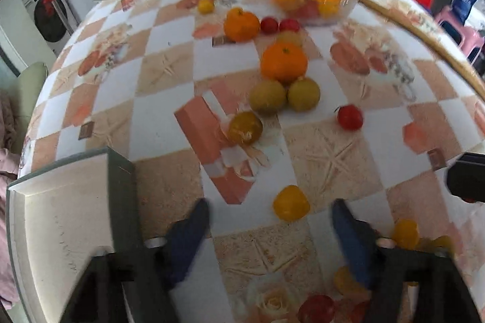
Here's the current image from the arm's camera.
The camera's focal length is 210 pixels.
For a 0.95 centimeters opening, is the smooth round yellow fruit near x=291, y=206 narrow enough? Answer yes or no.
no
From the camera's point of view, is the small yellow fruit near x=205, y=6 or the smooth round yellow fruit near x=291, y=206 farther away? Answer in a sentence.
Between the small yellow fruit near x=205, y=6 and the smooth round yellow fruit near x=291, y=206, the one that lies farther from the camera is the small yellow fruit.
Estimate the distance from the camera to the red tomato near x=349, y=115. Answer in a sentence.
The red tomato near x=349, y=115 lies at roughly 14.5 centimeters from the camera.
